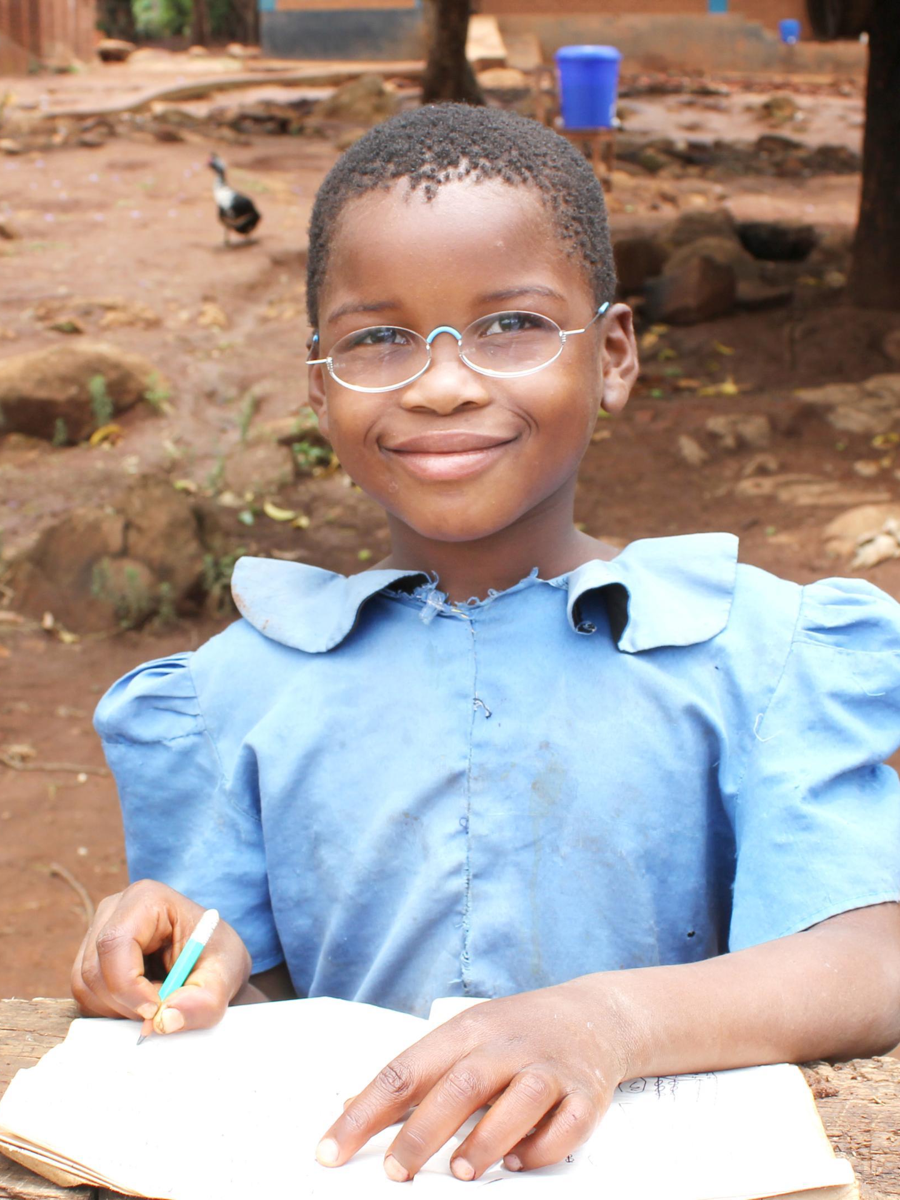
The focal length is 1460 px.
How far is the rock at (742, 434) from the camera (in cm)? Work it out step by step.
Endpoints: (704, 430), (772, 427)
True span ~ 30.2 cm
Span in the image = sqrt((772 - 704)**2 + (430 - 427)**2) = 68 px
Depth = focal length * true span / span in the image = 1460 * 30.2 / 68 = 648.4 cm
